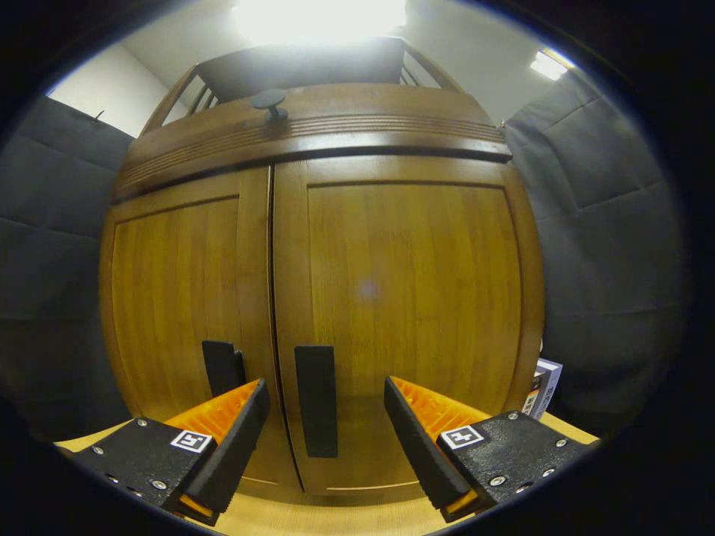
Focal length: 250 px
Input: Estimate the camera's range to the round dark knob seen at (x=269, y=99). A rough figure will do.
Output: Around 187 millimetres.
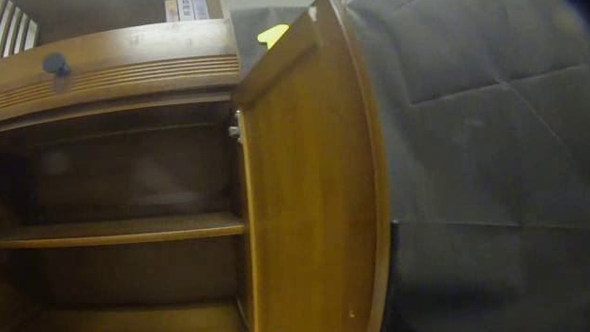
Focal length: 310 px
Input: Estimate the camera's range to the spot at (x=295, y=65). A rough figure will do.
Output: Around 262 millimetres.
